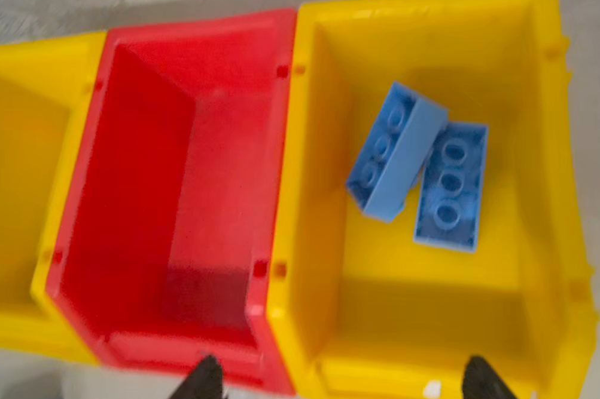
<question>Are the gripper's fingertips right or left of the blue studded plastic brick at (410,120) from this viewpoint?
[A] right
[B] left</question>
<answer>B</answer>
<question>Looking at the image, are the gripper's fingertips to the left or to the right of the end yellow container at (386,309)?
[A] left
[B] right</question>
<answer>A</answer>
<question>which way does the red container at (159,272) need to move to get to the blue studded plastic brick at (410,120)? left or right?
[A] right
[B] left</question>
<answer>A</answer>
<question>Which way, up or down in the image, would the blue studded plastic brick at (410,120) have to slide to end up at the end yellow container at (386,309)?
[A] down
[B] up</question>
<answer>A</answer>
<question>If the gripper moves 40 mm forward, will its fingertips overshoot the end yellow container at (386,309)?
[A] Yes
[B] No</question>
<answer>B</answer>
